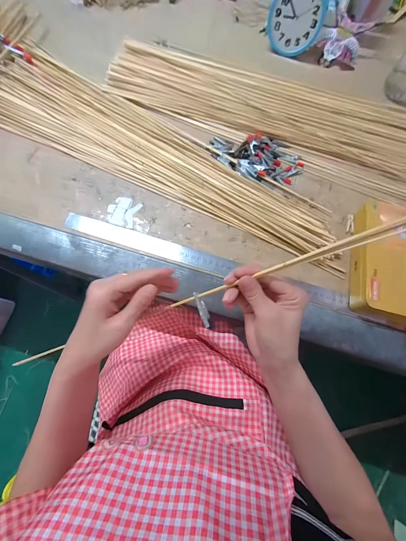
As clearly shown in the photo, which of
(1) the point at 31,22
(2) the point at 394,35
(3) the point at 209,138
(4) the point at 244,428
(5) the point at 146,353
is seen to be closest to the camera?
(4) the point at 244,428

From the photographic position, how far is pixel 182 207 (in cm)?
39.9

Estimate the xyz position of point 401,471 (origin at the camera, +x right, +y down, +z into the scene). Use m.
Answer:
(0.886, 0.895, 1.019)

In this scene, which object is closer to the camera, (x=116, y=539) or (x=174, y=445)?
(x=116, y=539)

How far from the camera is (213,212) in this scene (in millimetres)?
393

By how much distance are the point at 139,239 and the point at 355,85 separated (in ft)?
2.002

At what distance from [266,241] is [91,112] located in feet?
1.366

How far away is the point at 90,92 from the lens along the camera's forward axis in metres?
0.461

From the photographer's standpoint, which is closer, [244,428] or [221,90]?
[244,428]

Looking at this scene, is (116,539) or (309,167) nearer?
(116,539)

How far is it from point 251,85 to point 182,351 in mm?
521

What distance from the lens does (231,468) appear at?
22.4cm

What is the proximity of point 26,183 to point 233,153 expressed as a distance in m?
0.374

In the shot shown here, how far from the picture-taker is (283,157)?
43.8 cm

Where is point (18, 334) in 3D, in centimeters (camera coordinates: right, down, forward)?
(-77.3, 26.8, 95.8)

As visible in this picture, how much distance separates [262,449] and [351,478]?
110 mm

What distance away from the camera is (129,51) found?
1.521 ft

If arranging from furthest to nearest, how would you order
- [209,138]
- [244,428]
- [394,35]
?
[394,35] > [209,138] > [244,428]

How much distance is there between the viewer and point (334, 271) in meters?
0.369

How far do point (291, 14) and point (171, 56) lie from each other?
282 mm

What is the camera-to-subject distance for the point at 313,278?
36.3 cm

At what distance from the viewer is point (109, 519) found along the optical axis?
184 millimetres

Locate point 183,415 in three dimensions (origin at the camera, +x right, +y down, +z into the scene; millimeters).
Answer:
(-25, 192, 301)
